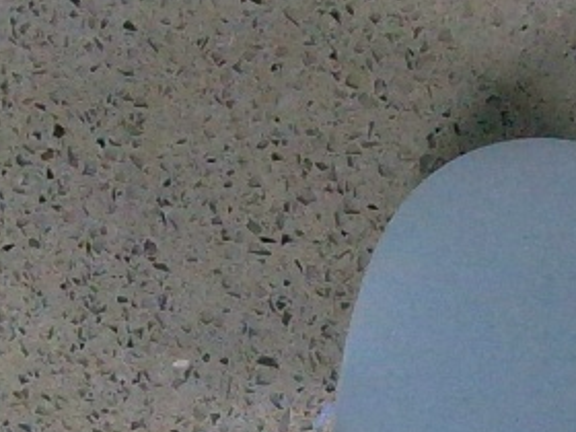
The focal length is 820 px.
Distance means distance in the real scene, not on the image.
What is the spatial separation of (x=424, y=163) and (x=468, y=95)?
0.01m

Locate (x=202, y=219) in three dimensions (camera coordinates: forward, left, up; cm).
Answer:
(16.8, 1.8, -0.1)

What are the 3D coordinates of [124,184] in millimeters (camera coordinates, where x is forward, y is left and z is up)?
(170, 34, 6)

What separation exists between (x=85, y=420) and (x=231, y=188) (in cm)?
6.0

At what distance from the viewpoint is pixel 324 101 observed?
0.540 feet

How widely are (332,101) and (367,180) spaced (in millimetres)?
17

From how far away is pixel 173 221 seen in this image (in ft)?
0.55

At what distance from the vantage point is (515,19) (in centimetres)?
16.1

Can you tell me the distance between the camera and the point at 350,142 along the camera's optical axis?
0.17m

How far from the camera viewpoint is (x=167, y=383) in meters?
0.17

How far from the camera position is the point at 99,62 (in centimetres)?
16.9

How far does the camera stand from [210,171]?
0.17m

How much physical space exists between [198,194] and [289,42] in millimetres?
35

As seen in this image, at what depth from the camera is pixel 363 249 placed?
16.6cm

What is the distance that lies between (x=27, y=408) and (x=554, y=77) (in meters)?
0.13

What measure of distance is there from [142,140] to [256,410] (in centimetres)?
6.0

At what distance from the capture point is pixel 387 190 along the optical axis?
0.16 m

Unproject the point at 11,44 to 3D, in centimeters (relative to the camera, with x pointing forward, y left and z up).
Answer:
(17.1, 5.7, 3.5)
